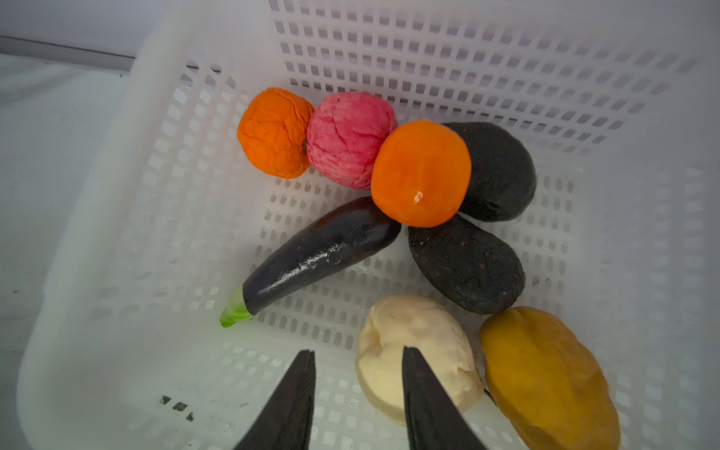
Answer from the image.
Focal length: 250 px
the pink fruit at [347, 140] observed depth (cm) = 17
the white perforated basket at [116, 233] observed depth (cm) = 14
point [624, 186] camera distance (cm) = 18
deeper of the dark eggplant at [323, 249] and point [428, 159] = dark eggplant at [323, 249]
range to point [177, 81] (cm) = 15
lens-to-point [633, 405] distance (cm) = 15
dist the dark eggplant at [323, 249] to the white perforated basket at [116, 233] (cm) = 12
